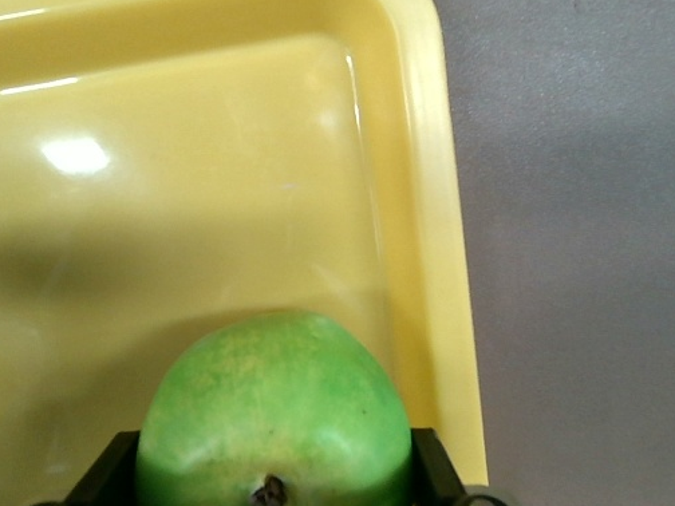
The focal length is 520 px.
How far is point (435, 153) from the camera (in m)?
0.155
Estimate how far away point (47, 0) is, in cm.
14.9
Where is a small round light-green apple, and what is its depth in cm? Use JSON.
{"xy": [271, 462], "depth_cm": 12.2}
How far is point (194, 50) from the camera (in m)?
0.174
